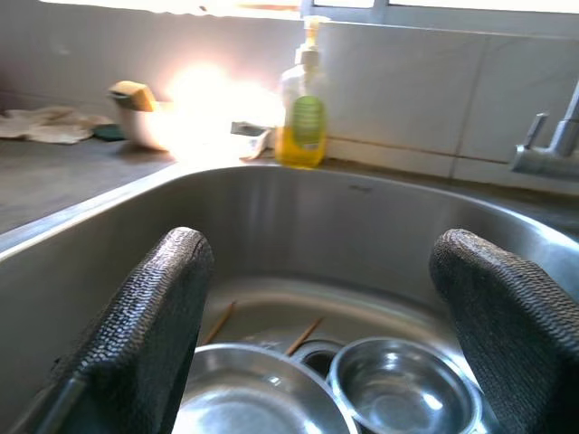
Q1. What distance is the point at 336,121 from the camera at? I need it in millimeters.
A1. About 542 mm.

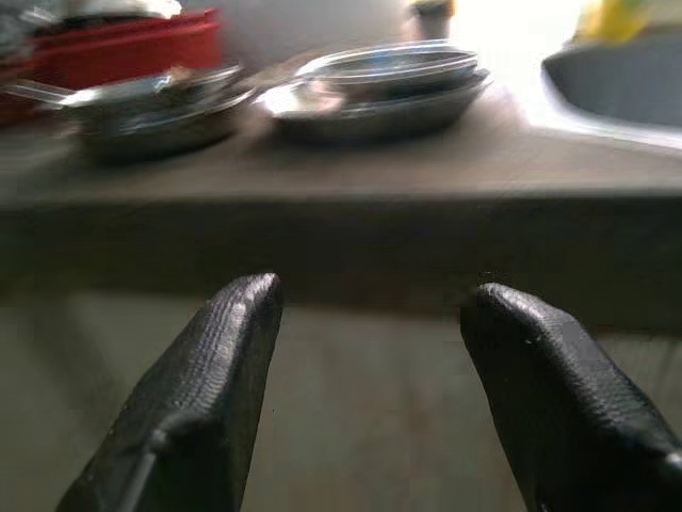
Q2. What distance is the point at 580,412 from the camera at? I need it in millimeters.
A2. About 60 mm.

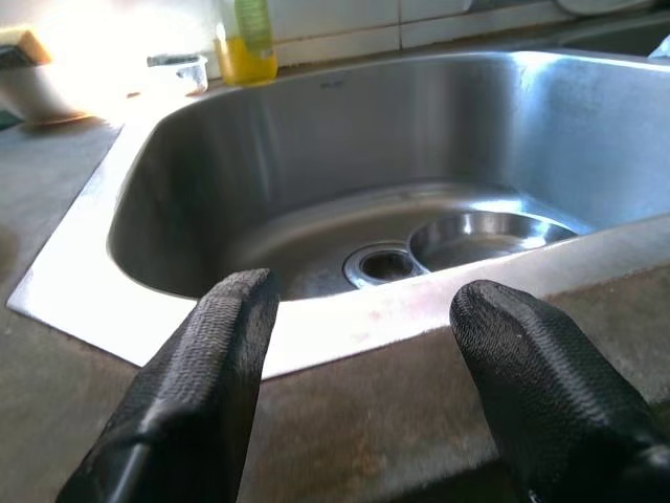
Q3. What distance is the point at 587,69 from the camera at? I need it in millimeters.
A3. About 433 mm.

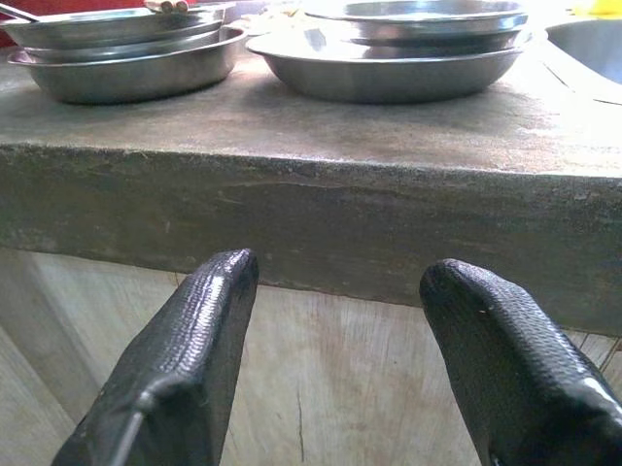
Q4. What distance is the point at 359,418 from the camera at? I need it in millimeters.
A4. About 320 mm.

